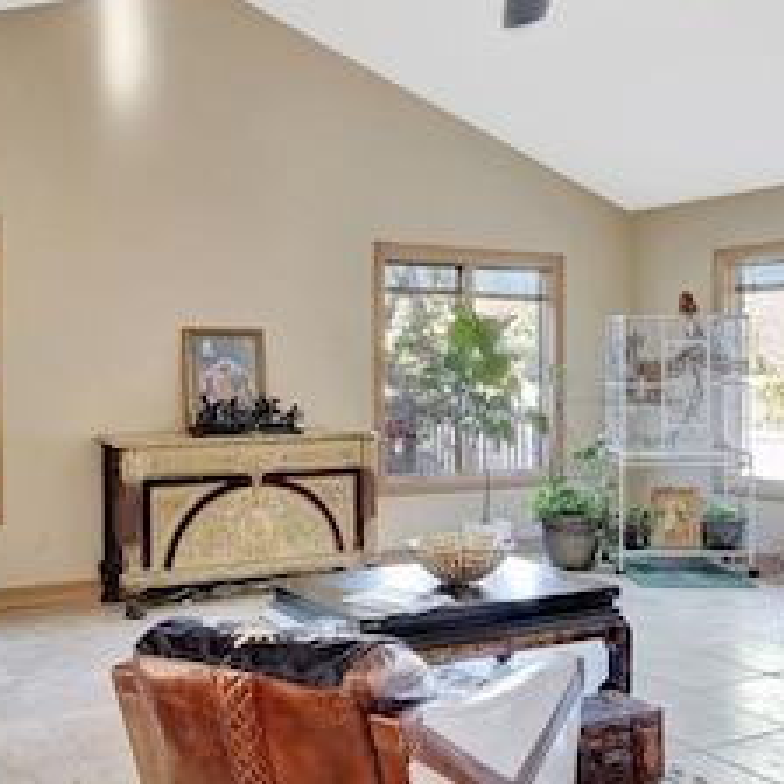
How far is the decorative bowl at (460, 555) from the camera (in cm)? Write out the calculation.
Edges: (418, 562), (508, 547)
Actual size ≈ 32.3 cm
Size in pixels = sqrt((508 - 418)^2 + (562 - 547)^2) = 91 px
Focal length ≈ 1060 px
Depth = focal length * actual size / size in pixels = 1060 * 32.3 / 91 = 376.2 cm
